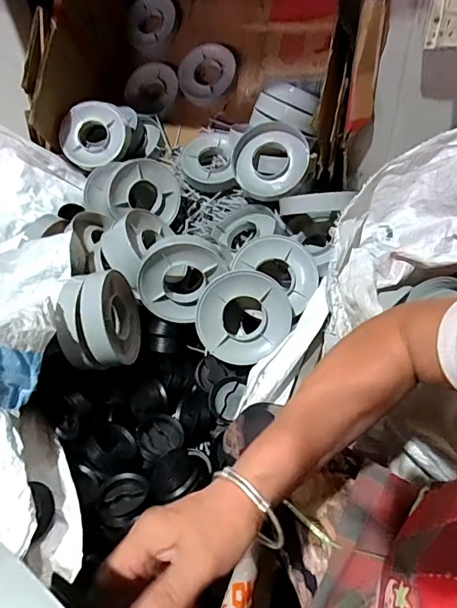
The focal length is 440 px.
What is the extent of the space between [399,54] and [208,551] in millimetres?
821

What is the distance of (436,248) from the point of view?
69.3cm

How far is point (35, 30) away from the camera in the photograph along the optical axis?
0.981 m

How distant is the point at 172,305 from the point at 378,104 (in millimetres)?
562

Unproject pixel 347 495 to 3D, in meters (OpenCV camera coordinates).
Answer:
(0.129, 0.209, 0.477)

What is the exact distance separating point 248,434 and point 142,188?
2.170ft

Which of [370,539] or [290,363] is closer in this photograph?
[370,539]

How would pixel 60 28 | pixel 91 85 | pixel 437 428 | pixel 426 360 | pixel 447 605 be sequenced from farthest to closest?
pixel 91 85 → pixel 60 28 → pixel 437 428 → pixel 426 360 → pixel 447 605

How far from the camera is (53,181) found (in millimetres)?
1125

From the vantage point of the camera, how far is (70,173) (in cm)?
112.9

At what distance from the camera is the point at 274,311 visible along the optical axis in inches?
29.37

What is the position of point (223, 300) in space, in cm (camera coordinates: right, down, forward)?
(-0.9, -0.6, 73.6)

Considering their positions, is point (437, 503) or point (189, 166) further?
point (189, 166)

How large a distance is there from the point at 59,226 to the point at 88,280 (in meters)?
0.294

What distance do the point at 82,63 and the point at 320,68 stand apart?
62.6 cm

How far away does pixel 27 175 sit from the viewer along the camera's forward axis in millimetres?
1102

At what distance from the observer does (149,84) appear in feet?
4.162

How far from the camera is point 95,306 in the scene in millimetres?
672

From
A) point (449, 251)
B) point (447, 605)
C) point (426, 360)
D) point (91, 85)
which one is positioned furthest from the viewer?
point (91, 85)

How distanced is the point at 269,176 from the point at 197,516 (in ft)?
2.594

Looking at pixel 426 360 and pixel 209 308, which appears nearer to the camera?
pixel 426 360

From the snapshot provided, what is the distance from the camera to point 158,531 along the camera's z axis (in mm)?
278

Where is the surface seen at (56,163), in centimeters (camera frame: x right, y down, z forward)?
(-43.0, -35.2, 110.1)
